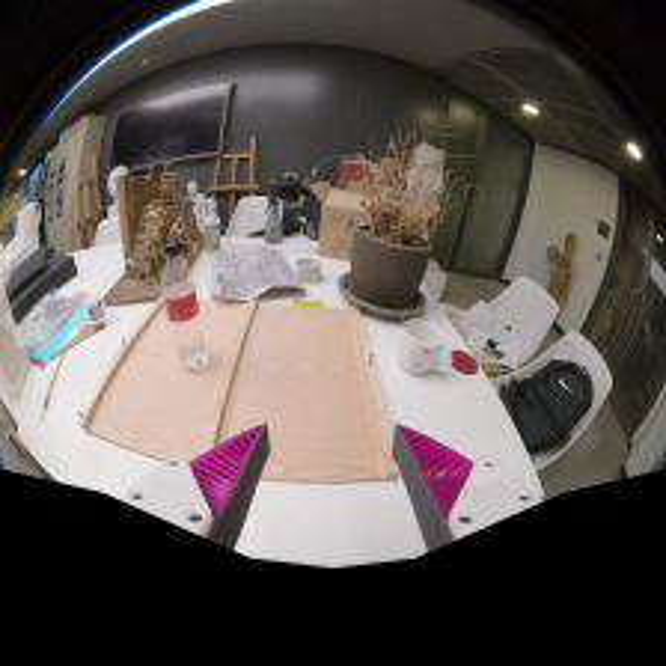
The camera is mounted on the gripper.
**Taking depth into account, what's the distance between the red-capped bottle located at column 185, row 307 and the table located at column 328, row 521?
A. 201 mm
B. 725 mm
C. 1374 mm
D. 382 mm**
D.

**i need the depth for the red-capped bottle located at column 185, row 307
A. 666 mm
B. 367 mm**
B.

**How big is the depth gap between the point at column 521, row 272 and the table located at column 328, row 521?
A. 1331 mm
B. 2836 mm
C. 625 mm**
B.

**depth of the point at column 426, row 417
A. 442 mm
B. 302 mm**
A.

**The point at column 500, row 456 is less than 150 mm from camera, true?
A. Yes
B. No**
B.

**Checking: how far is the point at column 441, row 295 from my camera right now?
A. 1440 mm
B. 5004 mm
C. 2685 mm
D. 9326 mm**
C.

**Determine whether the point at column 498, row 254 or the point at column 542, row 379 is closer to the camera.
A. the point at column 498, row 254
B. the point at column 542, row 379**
B.

